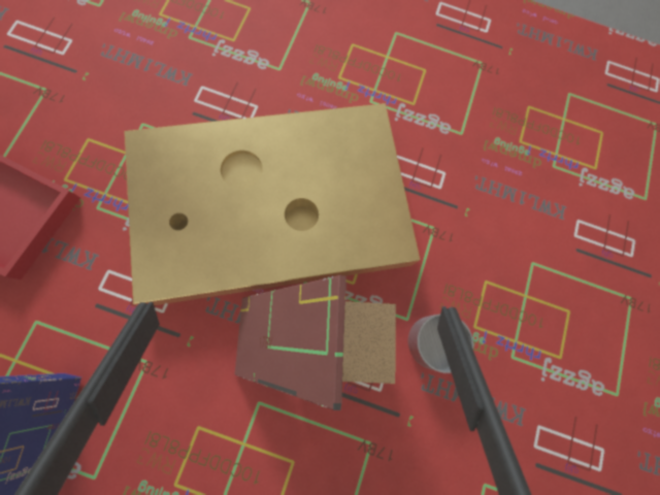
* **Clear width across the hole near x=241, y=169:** 32 millimeters
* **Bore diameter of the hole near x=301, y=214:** 26 millimeters
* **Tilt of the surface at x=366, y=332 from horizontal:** 0 degrees
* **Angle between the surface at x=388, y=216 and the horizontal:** 0 degrees
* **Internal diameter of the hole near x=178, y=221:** 14 millimeters
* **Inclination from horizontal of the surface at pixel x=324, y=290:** 64 degrees
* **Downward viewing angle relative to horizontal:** 76 degrees
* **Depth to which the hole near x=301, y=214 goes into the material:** 19 millimeters
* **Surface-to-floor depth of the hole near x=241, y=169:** 5 millimeters
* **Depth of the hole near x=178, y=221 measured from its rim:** 19 millimeters
